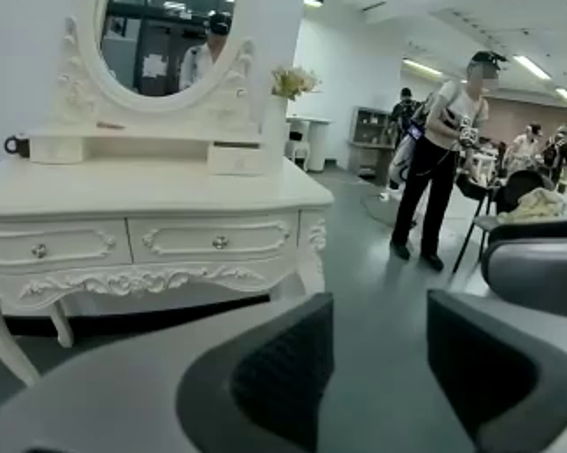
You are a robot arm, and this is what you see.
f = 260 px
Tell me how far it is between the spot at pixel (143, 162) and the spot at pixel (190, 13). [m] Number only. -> 0.51
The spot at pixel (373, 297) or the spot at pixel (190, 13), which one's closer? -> spot at pixel (190, 13)
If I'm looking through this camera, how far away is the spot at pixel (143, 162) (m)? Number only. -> 0.83
